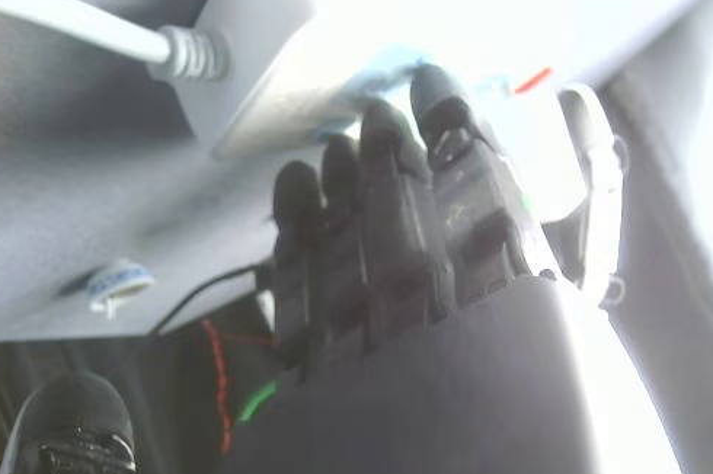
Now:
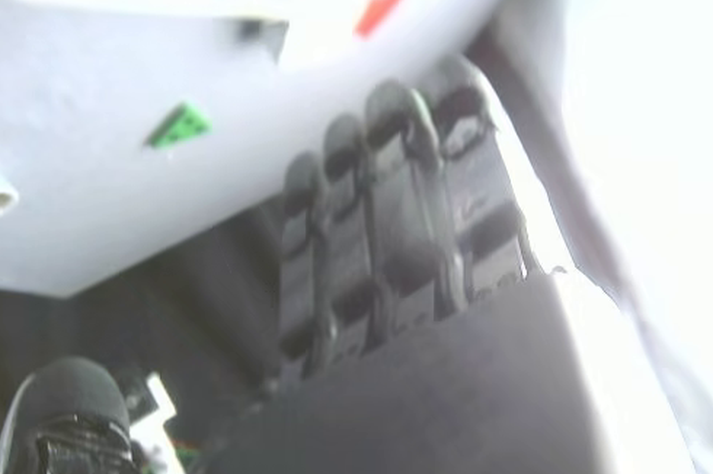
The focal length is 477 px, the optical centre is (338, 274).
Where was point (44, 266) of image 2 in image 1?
[150, 314]
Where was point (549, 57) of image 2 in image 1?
[678, 116]
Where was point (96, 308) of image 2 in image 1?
[187, 344]
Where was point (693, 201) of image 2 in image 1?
out of view
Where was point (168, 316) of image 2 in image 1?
[252, 353]
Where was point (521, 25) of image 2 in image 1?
[648, 82]
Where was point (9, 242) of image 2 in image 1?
[129, 303]
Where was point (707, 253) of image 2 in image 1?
out of view
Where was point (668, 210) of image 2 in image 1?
out of view
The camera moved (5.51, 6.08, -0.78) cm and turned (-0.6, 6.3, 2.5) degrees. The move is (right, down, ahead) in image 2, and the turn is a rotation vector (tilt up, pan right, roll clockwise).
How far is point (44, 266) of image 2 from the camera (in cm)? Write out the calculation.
Match in image 1: (150, 314)
Lens distortion: small
Without the rotation = (150, 314) rotated by (0.6, -6.3, -2.5) degrees = (89, 321)
Parallax in y = 321 - 266 = 55 px
Pixels from centre = 321 - 274 = 47 px
Depth = (focal length * move down - pixels from centre * move ahead) / parallax = (477 * 6.08 - 47 * (-0.78)) / 55 = (2900.16 - (-36.66)) / 55 = 2936.82 / 55 = 53.4 cm
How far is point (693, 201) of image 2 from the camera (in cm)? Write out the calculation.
Match in image 1: out of view, so can't triangulate
Depth by eye ~ 49.9 cm
